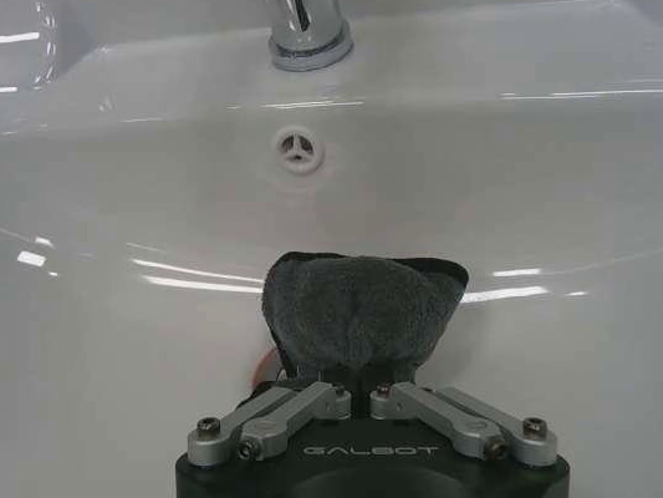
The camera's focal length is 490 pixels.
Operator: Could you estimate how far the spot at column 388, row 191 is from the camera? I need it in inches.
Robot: 11 inches
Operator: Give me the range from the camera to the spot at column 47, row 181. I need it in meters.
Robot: 0.28 meters
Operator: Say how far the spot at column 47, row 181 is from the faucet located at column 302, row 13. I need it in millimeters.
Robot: 174 millimeters
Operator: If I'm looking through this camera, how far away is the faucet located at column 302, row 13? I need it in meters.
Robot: 0.25 meters
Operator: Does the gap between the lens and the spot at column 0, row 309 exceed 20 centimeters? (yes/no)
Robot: yes
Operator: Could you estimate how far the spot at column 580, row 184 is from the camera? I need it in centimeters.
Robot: 25 centimeters
